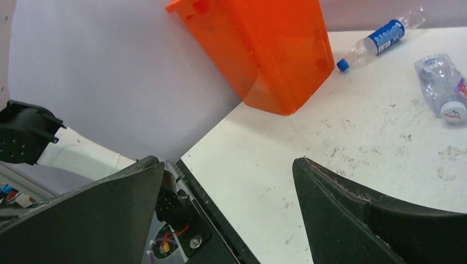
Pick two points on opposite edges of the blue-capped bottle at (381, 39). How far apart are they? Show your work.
Physical size ≈ 5.5 cm
Opposite edges: (375, 31), (387, 48)
Apparent size = √((387 - 375)² + (48 - 31)²) = 21 px
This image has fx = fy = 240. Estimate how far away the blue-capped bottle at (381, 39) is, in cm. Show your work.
Depth = focal length × physical size / apparent size = 240 × 5.5 / 21 = 62.9 cm
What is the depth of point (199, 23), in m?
0.585
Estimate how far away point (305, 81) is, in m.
0.637
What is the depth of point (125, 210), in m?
0.098
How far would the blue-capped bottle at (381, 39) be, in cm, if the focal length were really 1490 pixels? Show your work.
Depth = focal length × physical size / apparent size = 1490 × 5.5 / 21 = 390.2 cm
